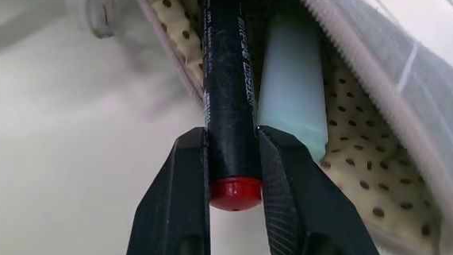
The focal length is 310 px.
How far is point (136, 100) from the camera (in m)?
0.153
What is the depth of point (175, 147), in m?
0.081
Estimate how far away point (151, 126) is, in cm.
14.9
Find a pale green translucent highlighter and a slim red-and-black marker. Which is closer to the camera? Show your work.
Pale green translucent highlighter: pixel (290, 94), depth: about 12.3 cm
Slim red-and-black marker: pixel (228, 110), depth: about 9.9 cm
Comparison: 9.9 < 12.3
Closer: slim red-and-black marker
